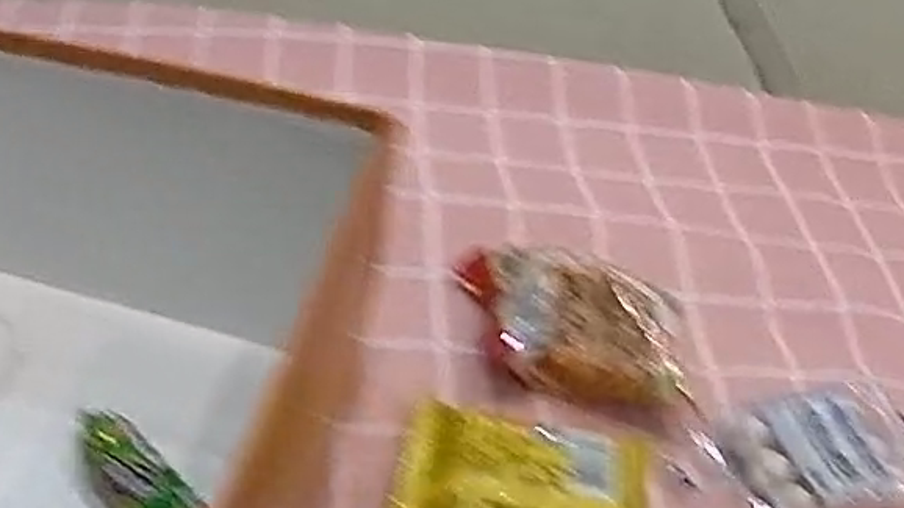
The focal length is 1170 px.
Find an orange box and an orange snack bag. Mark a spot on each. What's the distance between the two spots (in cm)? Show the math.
Orange box: pixel (143, 189), depth ≈ 41.2 cm
Orange snack bag: pixel (573, 322), depth ≈ 42.5 cm
Gap across the image ≈ 16.4 cm
Depth gap = 42.5 − 41.2 = 1.3 cm
Straight-line distance = √(gap across the image² + depth gap²) = √(16.4² + 1.3²) = 16.5 cm
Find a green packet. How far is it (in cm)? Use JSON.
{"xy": [143, 486], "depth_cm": 36.0}
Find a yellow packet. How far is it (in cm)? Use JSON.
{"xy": [518, 486], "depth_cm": 38.6}
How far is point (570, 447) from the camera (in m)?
0.402
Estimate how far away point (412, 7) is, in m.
0.670
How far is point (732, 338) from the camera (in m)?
0.469
